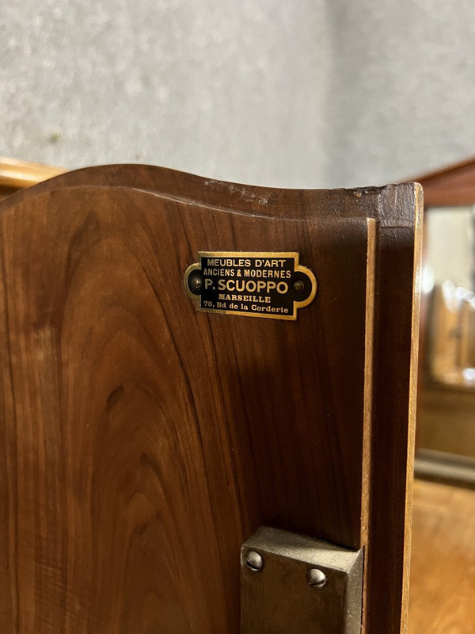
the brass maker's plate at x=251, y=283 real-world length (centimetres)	4.4
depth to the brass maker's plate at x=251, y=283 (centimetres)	26.0
